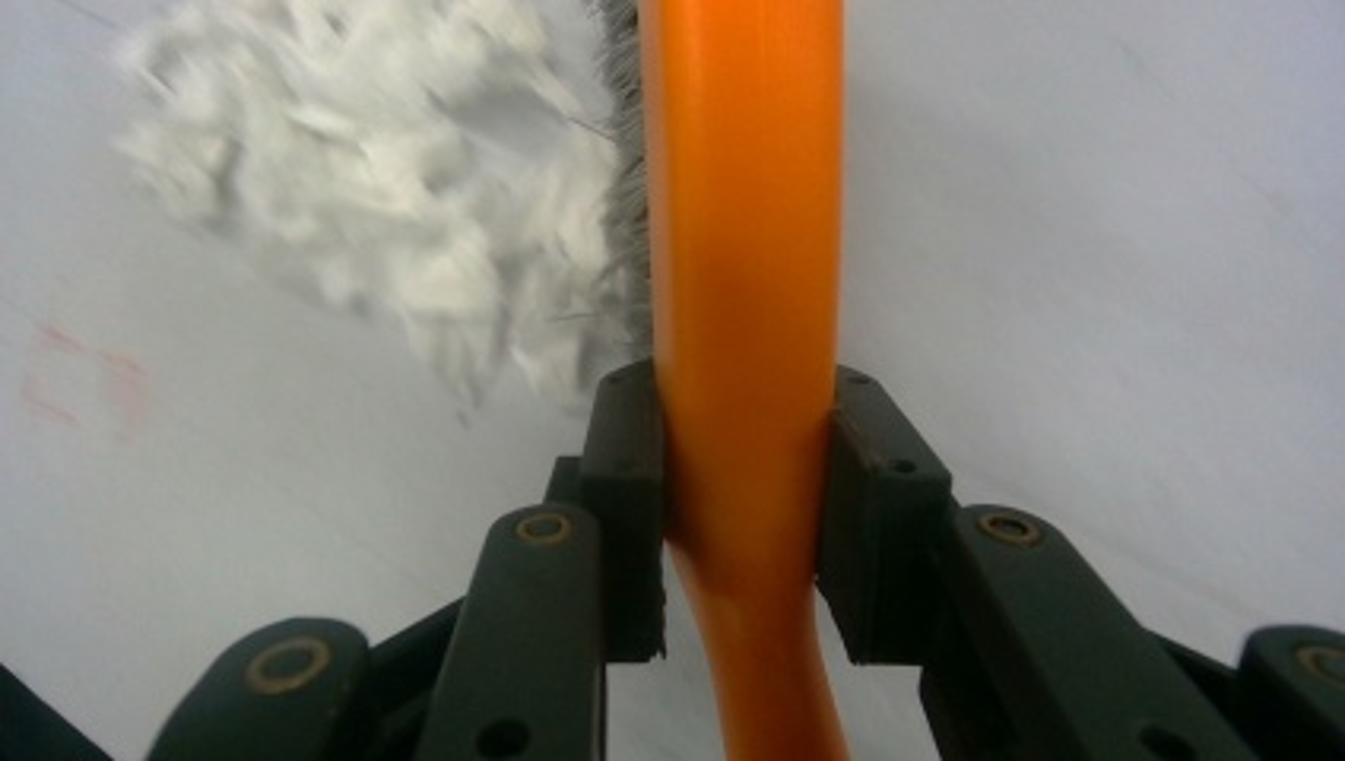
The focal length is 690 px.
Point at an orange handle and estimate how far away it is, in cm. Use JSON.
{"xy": [740, 55], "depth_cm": 7.8}
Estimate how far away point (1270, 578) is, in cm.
12.8
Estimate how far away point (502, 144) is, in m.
0.166
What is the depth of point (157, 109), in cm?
19.5
